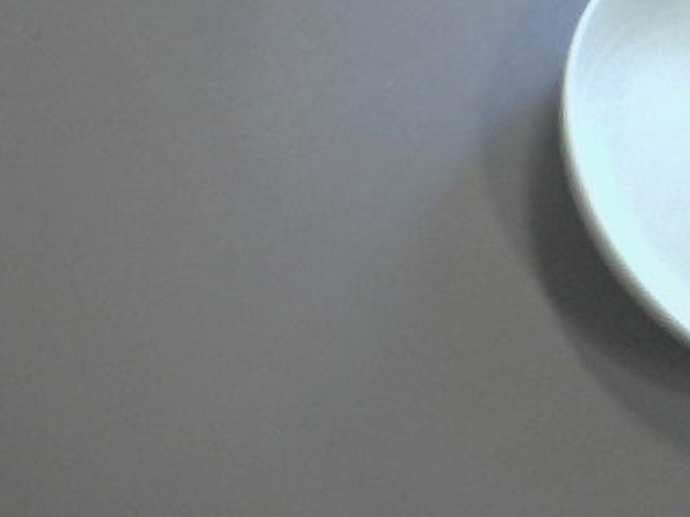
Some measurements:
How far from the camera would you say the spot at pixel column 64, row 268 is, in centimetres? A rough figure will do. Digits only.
29
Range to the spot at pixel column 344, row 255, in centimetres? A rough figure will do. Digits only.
32
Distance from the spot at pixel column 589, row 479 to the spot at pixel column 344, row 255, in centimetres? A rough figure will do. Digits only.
12
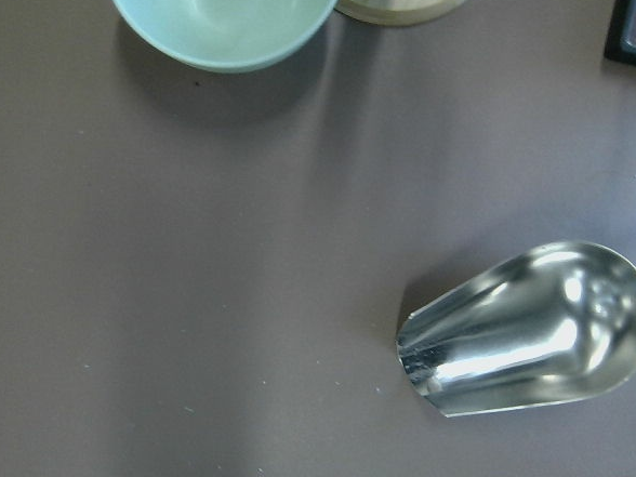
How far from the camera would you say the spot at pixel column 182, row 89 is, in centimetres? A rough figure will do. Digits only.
33
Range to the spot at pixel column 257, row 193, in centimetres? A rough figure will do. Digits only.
33
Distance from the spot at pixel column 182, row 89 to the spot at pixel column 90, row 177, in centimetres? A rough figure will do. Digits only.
8
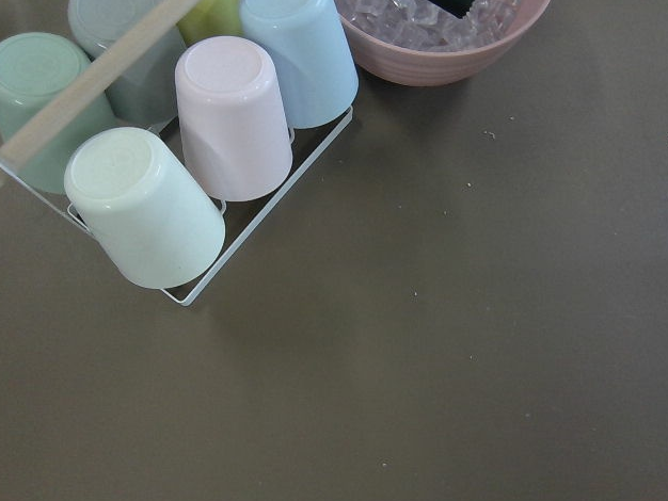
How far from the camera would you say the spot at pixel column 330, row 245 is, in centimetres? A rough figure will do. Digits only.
42
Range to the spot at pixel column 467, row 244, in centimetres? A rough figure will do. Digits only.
42
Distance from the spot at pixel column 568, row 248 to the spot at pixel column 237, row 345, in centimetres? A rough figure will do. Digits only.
29
